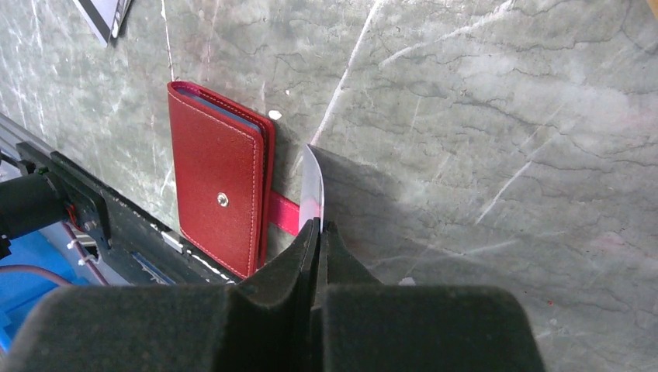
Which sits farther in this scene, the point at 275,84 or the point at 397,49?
the point at 275,84

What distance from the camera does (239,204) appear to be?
185mm

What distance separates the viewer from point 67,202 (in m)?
0.380

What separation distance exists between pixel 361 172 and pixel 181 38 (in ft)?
0.424

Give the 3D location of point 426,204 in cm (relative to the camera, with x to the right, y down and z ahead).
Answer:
(3.8, 0.8, 14.0)

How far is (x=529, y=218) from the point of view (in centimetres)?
11.9

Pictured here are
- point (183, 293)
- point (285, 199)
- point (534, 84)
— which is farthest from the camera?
point (285, 199)

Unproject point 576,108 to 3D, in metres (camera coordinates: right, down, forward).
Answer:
(0.072, -0.023, 0.099)

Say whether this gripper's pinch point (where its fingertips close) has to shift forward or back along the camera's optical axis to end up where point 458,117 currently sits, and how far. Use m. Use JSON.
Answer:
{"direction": "back", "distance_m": 0.029}

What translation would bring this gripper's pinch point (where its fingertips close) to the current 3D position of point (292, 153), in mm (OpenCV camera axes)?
(-16, -35, 23)

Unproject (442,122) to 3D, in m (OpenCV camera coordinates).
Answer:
(0.039, -0.023, 0.123)

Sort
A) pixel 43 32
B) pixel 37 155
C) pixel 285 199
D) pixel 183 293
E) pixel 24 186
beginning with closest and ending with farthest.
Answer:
pixel 183 293 → pixel 285 199 → pixel 43 32 → pixel 24 186 → pixel 37 155

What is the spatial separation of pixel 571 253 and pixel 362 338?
0.384 ft

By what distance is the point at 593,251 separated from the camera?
11.1 cm

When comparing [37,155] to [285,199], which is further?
[37,155]

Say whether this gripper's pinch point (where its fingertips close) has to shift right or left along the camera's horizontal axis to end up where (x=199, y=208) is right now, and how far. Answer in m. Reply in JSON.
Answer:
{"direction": "left", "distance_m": 0.080}

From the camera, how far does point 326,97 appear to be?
148 mm

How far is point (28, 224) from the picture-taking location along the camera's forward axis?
364mm

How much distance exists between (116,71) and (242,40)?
137 millimetres

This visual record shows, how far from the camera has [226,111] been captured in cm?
17.1

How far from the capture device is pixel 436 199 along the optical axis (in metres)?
0.137

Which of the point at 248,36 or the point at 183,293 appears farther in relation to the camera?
the point at 248,36

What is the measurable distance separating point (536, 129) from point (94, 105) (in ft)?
1.069

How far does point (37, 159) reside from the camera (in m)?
0.400

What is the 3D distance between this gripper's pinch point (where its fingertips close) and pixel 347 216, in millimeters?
22

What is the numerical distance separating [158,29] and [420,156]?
0.171m

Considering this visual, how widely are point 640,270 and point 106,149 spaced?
1.205ft
